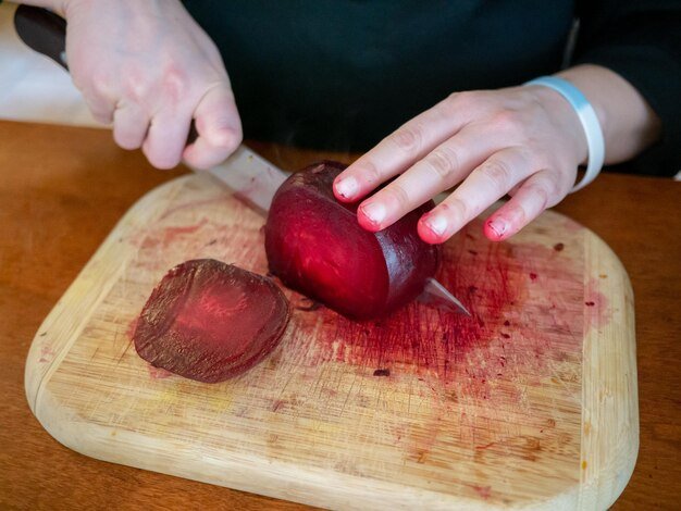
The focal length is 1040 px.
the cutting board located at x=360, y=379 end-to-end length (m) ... 0.278
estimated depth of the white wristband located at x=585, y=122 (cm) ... 56.0
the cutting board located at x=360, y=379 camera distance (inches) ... 19.0
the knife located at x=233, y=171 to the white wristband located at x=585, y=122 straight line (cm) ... 19.2
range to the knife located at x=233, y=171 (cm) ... 56.8
